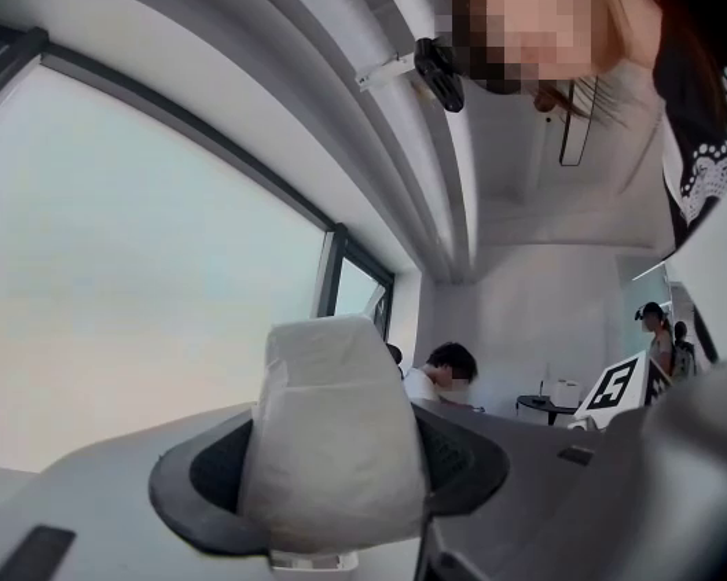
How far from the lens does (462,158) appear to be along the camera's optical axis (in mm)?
884

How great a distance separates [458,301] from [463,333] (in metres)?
0.40

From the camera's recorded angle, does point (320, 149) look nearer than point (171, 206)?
No

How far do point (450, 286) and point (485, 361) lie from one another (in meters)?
1.02

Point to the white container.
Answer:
(314,573)

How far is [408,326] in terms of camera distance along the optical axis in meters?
1.82

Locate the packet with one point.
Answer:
[336,422]

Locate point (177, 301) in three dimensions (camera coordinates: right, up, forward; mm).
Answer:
(-616, -32, 532)

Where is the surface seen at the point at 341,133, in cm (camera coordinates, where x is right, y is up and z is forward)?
(-8.0, 70.9, 81.0)

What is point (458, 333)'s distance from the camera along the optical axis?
2.44 metres

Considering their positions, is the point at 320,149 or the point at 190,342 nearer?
the point at 190,342

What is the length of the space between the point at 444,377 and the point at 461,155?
1.17 m

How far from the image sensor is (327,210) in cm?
111.1

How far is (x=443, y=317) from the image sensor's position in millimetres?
2572

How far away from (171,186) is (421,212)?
4.600ft

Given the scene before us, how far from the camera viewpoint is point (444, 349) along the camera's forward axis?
3.984 feet

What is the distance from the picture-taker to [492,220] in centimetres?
257.7

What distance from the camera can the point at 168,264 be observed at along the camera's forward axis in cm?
50.5

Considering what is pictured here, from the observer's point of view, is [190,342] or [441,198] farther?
[441,198]
